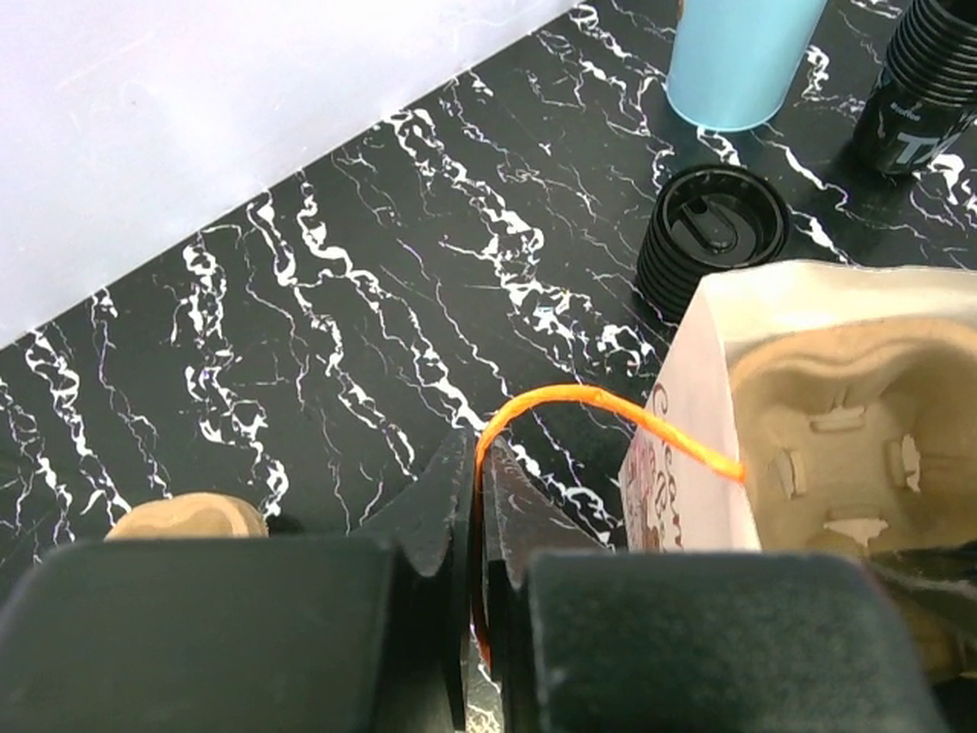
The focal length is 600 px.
The lateral move that lines the hand up with the black lid at (x=721, y=220) is 16.2 centimetres right.
The straight-line distance between the gripper tips and the brown cup carrier at (x=857, y=416) is 17.0 centimetres.
In the pointing direction, the distance still to close between the jaws and the black lid at (x=721, y=220) is 27.0 centimetres.
